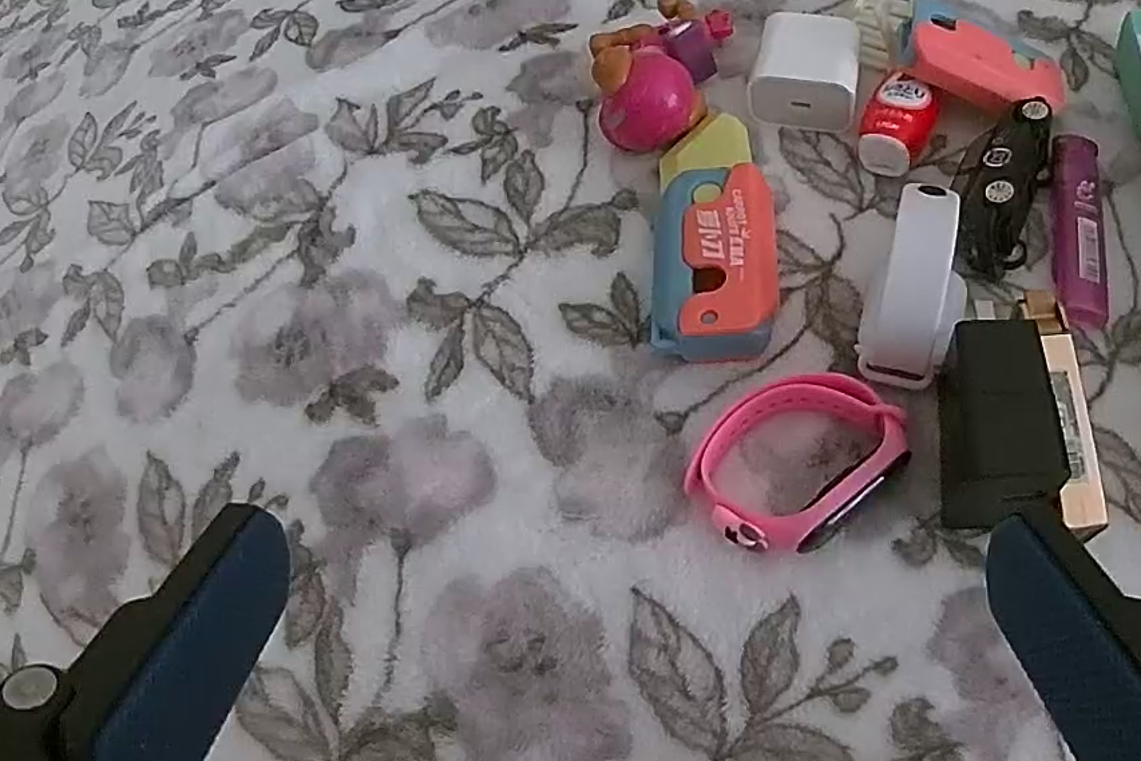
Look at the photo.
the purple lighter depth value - 0.262 m
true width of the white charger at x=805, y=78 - 0.040 m
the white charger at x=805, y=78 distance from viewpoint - 0.303 m
